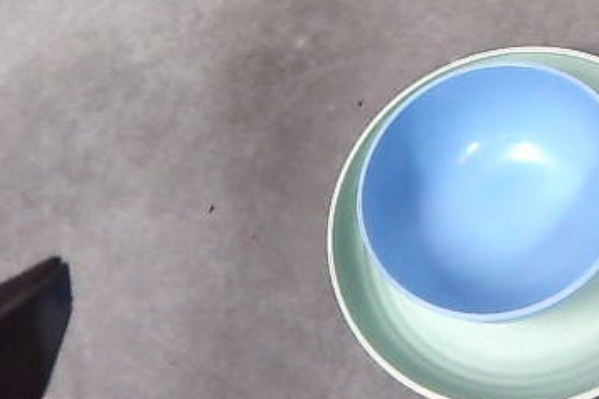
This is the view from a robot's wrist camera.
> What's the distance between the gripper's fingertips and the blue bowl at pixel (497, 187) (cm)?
31.6
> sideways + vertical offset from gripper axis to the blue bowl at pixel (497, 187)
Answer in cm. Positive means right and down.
[8.4, 13.0]
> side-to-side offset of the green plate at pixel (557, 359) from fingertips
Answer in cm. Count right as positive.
10.0
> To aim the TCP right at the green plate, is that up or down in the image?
down
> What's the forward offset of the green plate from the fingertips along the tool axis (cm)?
19.2
